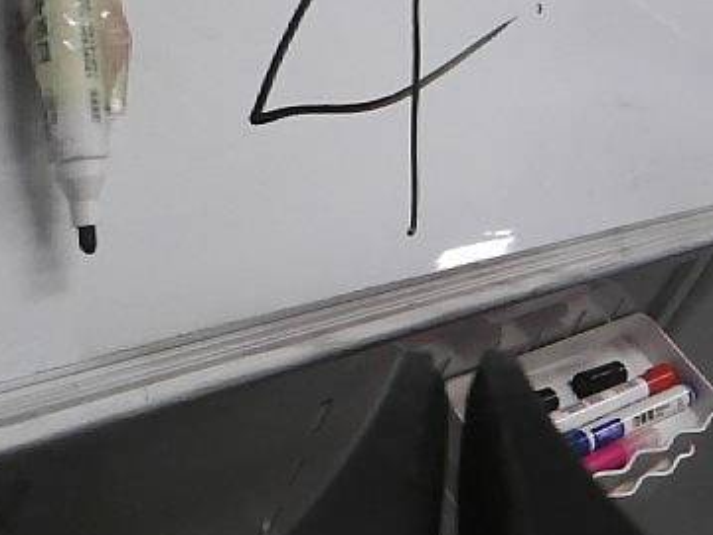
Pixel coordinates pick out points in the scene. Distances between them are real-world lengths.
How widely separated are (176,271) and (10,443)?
0.216 feet

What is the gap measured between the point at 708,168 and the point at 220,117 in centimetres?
28.3

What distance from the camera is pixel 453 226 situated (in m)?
0.381

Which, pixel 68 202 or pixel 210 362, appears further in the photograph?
pixel 210 362

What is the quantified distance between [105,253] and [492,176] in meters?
0.164

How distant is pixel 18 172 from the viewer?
0.930ft

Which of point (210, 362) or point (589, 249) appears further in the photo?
point (589, 249)

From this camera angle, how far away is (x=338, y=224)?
34.8 centimetres

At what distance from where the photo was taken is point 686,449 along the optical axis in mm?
632

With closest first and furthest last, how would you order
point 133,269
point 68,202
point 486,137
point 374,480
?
point 374,480, point 68,202, point 133,269, point 486,137

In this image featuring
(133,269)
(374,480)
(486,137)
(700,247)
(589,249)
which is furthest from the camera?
(700,247)

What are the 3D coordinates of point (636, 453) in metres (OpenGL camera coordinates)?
(0.166, -0.109, -0.581)

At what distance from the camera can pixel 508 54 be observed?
0.403 metres

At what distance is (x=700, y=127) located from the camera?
19.17 inches

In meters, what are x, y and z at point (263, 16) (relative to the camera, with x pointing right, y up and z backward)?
(-0.032, 0.086, -0.331)

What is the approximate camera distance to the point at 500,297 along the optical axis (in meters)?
0.388

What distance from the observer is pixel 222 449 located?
451 millimetres

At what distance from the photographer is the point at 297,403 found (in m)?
0.464

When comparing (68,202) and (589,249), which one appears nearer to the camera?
(68,202)

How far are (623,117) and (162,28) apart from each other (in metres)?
0.234

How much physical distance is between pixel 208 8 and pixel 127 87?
0.040 meters

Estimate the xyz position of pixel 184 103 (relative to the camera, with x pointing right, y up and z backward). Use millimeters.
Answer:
(-54, 52, -313)

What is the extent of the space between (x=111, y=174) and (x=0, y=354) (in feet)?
0.191
